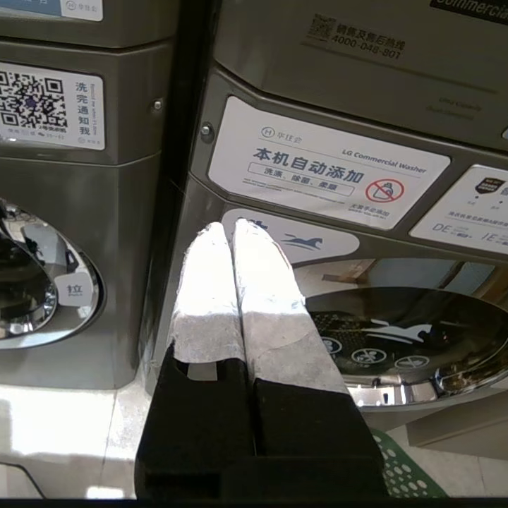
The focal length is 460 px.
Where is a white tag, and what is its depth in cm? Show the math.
Position in the image: (298, 164)
Edge pixels: (217, 140), (419, 197)
Size in the image = √((419 - 217)² + (197 - 140)²) = 210 px
Physical size ≈ 18.8 cm
Depth = focal length × physical size / size in the image = 460 × 18.8 / 210 = 41.2 cm
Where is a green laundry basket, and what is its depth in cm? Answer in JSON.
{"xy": [411, 484], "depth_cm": 92.4}
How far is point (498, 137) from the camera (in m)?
0.347
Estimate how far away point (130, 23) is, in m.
0.337
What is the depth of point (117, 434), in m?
1.121
